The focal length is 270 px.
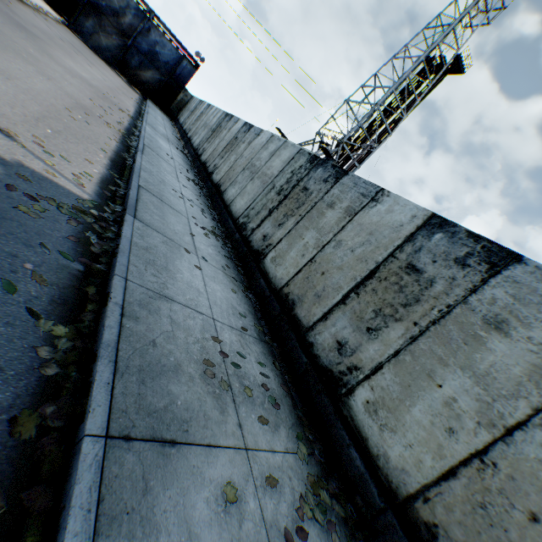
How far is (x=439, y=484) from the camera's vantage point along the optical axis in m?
2.75

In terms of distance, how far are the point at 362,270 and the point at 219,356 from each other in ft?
8.83

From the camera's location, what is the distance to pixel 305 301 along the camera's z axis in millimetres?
5062

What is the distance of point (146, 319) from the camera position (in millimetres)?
2959

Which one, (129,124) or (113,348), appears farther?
(129,124)

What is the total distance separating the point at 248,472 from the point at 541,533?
96.8 inches

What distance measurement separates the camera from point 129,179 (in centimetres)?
634

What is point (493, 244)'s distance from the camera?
3457 mm

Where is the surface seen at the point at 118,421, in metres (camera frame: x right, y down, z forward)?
(-1.10, 1.08, 1.95)

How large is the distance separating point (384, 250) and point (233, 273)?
3322mm

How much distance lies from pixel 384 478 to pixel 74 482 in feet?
10.0

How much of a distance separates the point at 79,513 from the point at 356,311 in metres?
3.75

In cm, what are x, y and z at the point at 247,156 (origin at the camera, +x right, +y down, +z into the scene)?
(-90, -441, 1042)

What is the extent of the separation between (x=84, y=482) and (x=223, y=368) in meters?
1.84

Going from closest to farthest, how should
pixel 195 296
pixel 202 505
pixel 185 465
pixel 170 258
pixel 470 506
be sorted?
pixel 202 505, pixel 185 465, pixel 470 506, pixel 195 296, pixel 170 258

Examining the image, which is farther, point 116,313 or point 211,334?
point 211,334

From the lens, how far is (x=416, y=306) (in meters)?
3.72

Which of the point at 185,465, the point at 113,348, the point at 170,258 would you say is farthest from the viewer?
the point at 170,258

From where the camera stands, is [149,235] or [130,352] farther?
[149,235]

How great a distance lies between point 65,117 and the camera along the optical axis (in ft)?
21.1

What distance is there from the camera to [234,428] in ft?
8.92

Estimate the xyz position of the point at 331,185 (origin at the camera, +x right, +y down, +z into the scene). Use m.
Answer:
(1.39, -1.97, 6.20)

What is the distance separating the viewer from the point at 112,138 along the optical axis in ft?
26.2
